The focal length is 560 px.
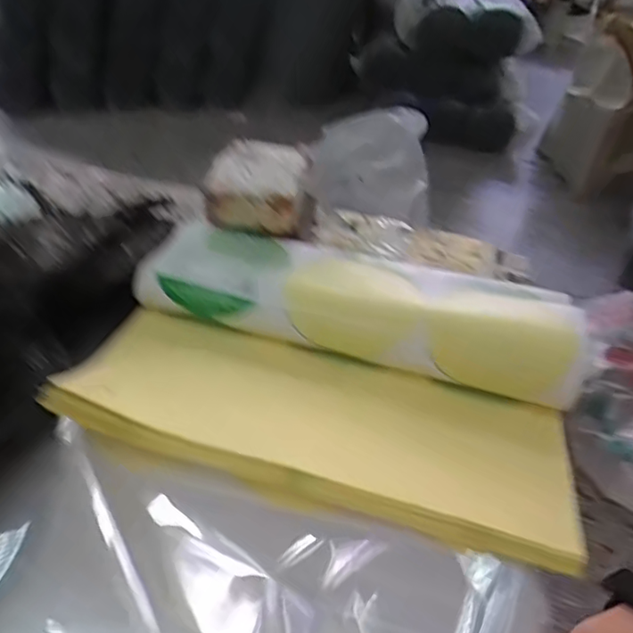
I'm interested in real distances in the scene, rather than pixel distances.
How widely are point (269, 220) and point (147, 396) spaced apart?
0.261 metres

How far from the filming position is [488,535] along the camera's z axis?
18.61 inches

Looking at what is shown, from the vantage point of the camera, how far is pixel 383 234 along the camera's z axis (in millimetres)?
803

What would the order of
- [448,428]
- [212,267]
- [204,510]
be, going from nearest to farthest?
[204,510] → [448,428] → [212,267]

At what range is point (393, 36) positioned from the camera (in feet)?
7.681

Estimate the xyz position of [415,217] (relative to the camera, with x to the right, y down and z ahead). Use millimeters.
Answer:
(215, -217, 1217)

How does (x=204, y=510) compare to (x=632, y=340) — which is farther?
(x=632, y=340)

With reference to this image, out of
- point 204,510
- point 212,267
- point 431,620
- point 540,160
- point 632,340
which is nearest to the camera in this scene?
point 431,620

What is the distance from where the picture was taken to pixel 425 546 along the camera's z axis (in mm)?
473

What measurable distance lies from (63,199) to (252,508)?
1.982ft

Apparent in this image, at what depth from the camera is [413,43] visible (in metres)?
2.210

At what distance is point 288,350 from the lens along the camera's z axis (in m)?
0.618

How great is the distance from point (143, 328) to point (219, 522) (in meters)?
0.259

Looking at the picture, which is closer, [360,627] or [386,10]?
[360,627]

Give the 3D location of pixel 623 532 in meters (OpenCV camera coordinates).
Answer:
(0.686, 0.483, 1.248)

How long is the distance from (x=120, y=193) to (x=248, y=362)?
0.431 m

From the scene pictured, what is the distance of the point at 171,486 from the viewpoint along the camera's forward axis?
1.657 feet

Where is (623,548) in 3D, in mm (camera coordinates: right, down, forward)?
(681, 515, 1240)

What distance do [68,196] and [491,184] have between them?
168.1cm

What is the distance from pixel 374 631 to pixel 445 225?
181.8 centimetres

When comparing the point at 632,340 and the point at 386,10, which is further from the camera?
the point at 386,10

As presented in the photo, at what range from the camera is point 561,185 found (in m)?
2.293

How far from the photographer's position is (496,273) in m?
0.770
